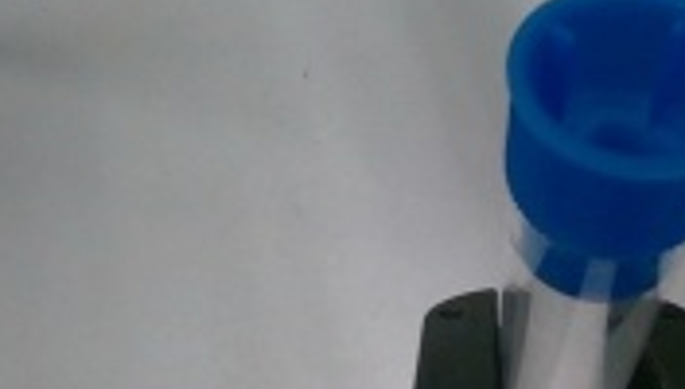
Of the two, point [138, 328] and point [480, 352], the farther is point [138, 328].
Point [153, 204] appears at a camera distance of 27.4 cm.
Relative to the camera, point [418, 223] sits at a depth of 25.0 cm.
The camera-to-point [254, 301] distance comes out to 24.9 cm.
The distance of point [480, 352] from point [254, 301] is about 17.1 cm.
